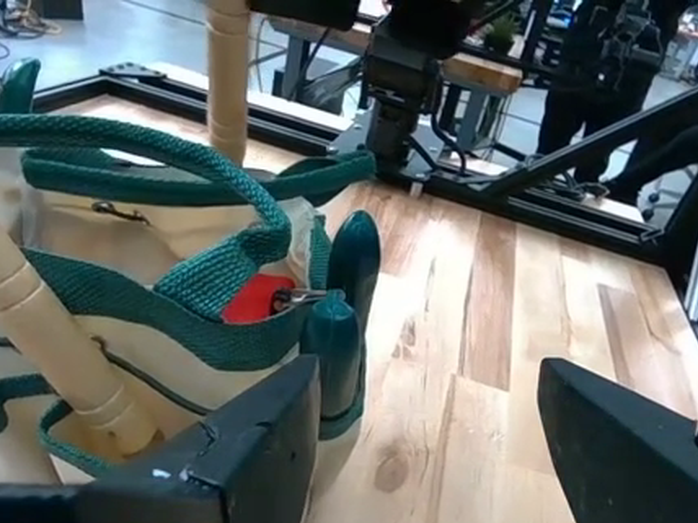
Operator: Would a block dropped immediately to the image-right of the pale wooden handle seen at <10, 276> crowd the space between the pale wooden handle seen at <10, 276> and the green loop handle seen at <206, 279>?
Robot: yes
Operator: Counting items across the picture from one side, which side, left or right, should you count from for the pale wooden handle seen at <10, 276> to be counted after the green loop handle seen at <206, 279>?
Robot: right
